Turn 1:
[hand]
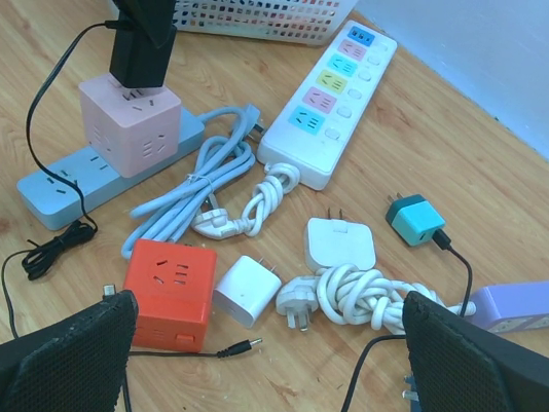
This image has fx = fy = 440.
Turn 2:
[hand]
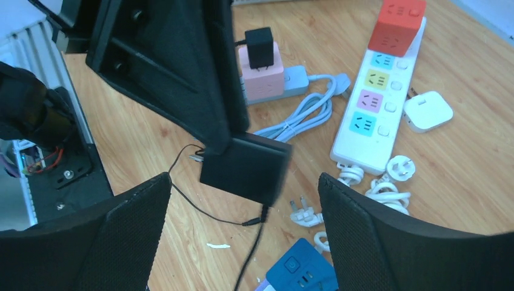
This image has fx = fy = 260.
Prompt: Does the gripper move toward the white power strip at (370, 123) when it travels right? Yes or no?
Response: yes

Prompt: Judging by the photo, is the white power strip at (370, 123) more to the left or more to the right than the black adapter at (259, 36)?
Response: right

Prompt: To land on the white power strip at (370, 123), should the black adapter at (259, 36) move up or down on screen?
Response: down

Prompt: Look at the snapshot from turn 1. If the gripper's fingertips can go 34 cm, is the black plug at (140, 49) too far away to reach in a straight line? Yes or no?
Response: no

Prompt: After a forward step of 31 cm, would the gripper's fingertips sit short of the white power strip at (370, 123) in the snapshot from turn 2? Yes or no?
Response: no

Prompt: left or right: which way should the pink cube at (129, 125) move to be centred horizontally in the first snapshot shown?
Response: right

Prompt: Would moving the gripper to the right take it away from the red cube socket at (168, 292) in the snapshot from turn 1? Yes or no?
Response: yes

